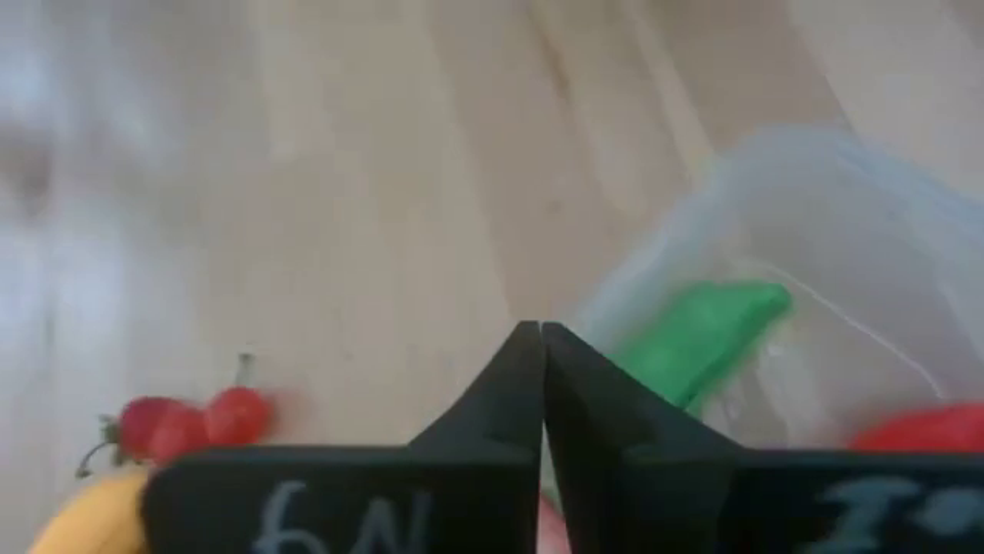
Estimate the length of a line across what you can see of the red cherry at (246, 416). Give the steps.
Real span: about 2.6 cm
Opposite edges: (205, 416), (271, 416)
Span in pixels = 271 - 205 = 66 px
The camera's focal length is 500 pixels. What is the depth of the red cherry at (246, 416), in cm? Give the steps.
Depth = focal length * real span / span in pixels = 500 * 2.6 / 66 = 19.7 cm
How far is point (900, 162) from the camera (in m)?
0.18
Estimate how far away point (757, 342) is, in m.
0.17
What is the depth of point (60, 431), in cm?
24.5
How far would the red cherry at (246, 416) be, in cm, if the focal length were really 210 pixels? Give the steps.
Depth = focal length * real span / span in pixels = 210 * 2.6 / 66 = 8.3 cm
